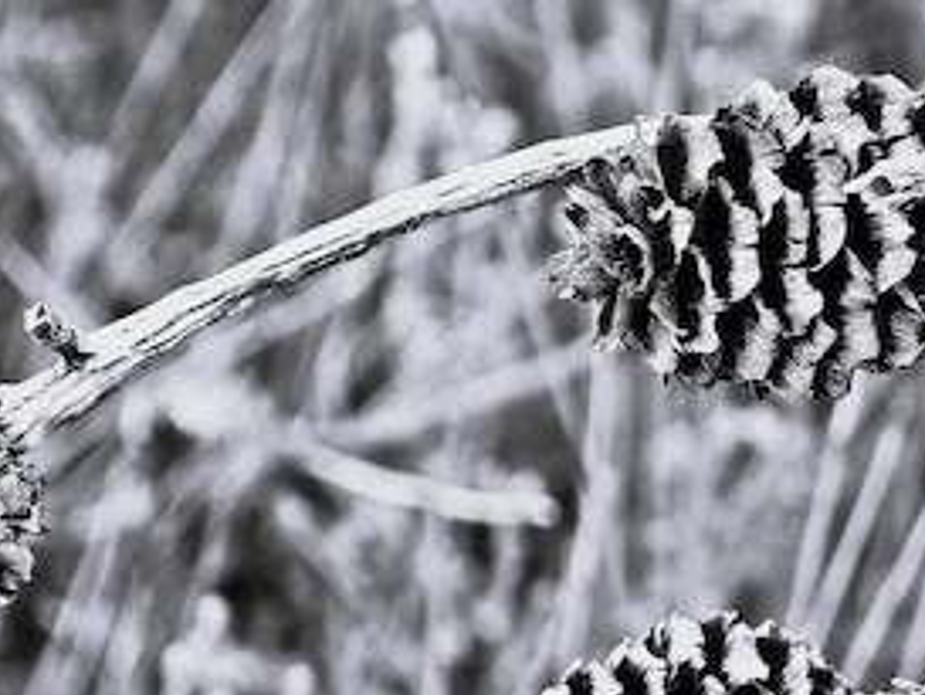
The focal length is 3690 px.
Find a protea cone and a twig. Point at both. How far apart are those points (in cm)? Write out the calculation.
Protea cone: at (780, 239), depth ≈ 33.1 cm
Twig: at (279, 272), depth ≈ 34.2 cm
Gap across the image ≈ 4.6 cm
Depth gap = 34.2 - 33.1 = 1.1 cm
Total distance = √(gap across the image² + depth gap²) = √(4.6² + 1.1²) = 4.7 cm
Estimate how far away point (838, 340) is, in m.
0.333
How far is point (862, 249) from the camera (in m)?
0.331
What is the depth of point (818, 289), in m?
0.332
